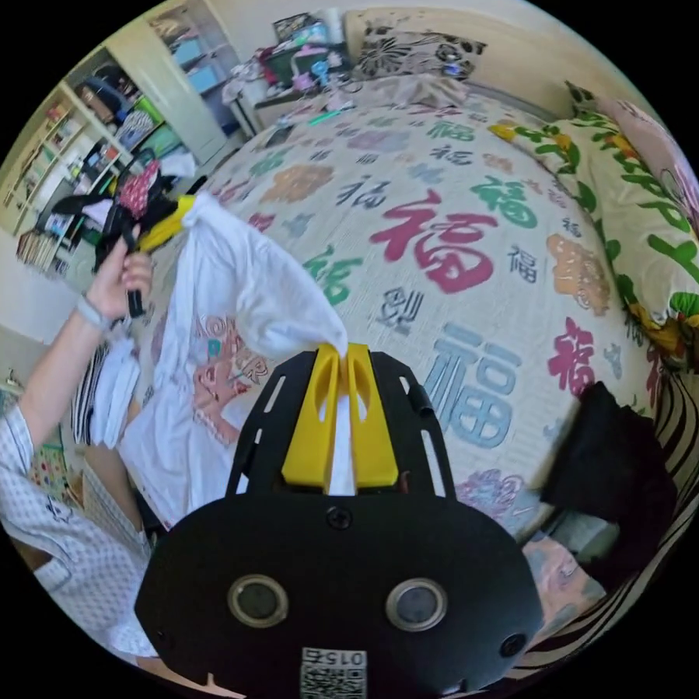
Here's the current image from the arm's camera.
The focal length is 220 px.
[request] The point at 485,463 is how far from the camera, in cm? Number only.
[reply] 22.6
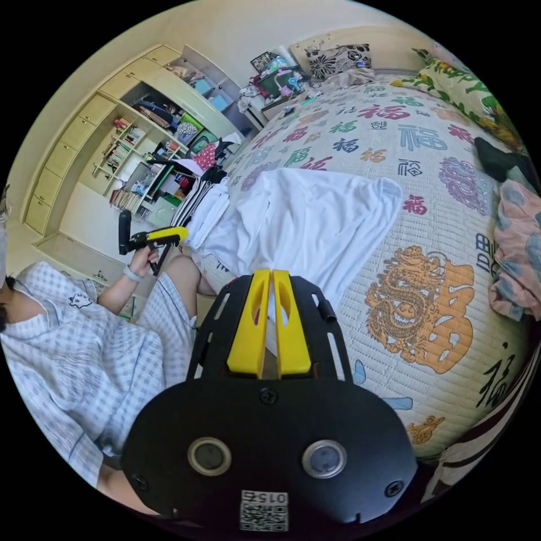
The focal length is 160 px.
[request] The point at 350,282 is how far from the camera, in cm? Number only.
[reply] 22.9
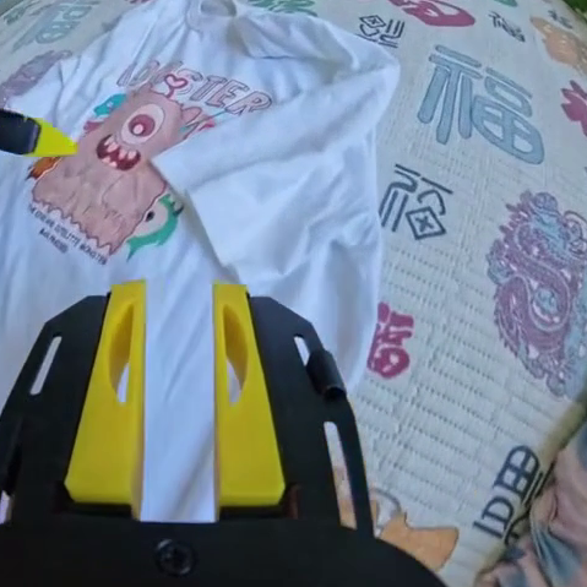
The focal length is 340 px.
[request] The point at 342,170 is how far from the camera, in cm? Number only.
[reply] 26.9
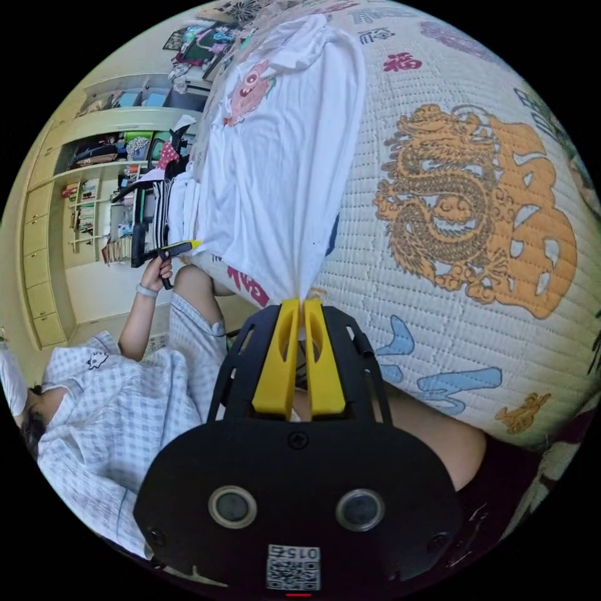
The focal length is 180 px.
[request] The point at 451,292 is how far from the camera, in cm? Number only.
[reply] 9.6
